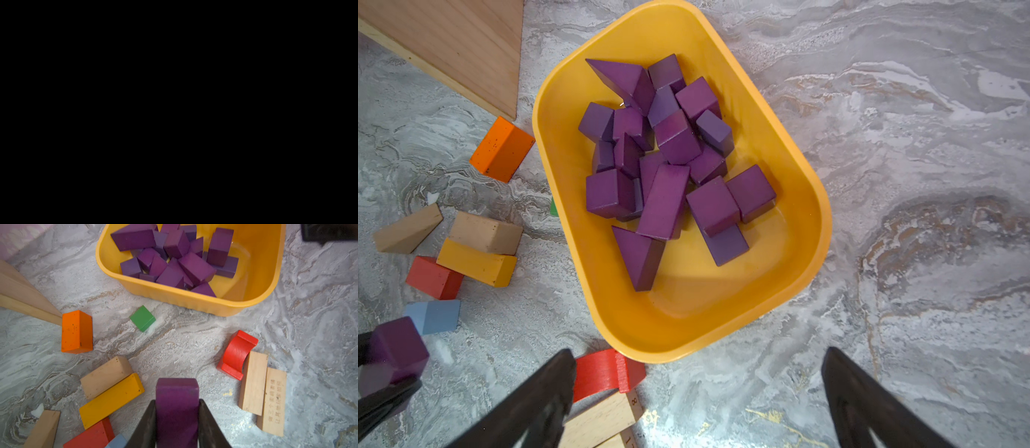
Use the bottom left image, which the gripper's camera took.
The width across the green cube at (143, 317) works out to 1.3 inches.
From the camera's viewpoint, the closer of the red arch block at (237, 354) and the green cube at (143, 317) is the red arch block.
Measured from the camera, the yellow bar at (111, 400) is 7.0 inches away.
